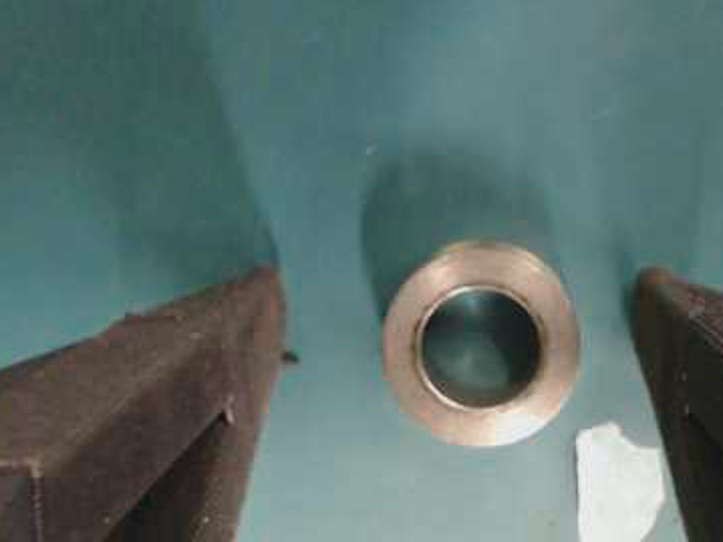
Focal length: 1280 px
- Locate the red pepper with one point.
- I don't see any red pepper in this image.
